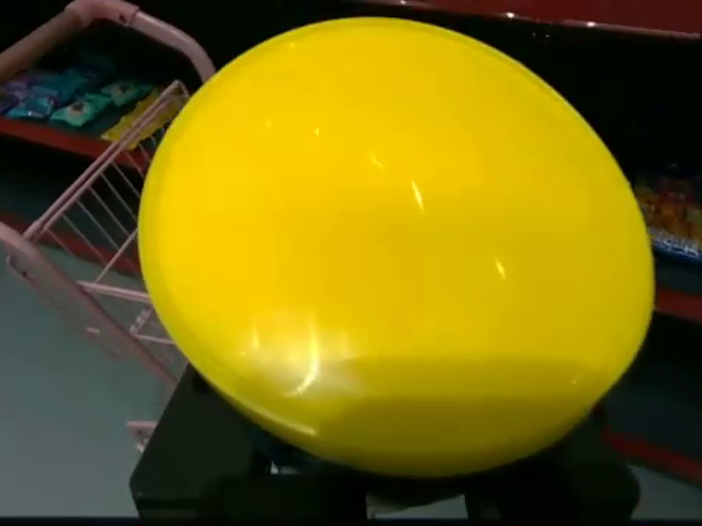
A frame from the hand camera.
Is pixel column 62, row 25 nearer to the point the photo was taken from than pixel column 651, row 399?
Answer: yes
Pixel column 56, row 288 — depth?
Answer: 46.7 centimeters
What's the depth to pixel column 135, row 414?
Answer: 117.8 centimeters
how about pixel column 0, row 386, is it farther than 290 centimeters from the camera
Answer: no
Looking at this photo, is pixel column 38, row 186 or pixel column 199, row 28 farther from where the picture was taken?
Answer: pixel column 38, row 186
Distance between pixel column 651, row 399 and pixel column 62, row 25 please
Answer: 131.4 centimeters
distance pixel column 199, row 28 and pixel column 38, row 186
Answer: 104.0 centimeters
